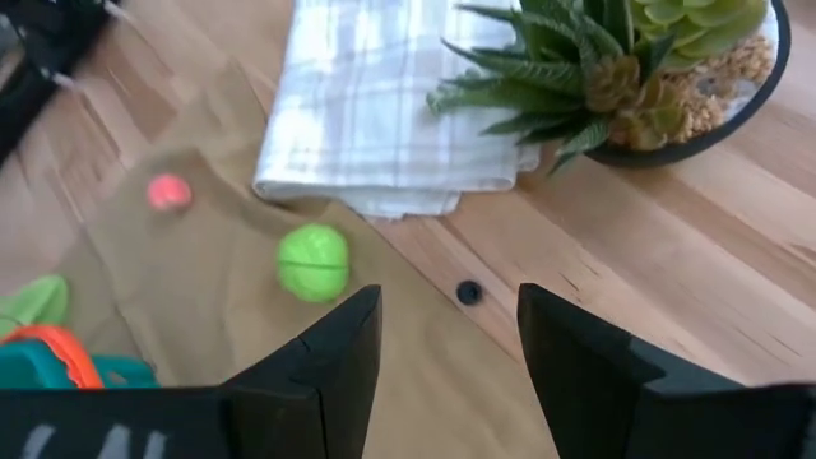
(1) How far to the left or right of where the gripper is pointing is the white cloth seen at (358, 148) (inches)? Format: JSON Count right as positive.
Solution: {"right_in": -1.9}
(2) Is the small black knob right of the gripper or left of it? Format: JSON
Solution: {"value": "right"}
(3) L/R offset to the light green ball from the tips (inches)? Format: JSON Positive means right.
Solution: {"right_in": -3.0}
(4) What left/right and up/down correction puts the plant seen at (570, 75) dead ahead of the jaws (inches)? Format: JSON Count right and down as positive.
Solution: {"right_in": 2.1, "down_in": -2.2}
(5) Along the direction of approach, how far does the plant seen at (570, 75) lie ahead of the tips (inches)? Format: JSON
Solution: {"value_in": 3.3}
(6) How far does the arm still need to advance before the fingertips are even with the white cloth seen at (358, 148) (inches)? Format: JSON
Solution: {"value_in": 7.7}
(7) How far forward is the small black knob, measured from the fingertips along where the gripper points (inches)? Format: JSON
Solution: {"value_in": 5.0}
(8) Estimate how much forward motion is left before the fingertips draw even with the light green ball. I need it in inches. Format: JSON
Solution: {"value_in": 6.0}
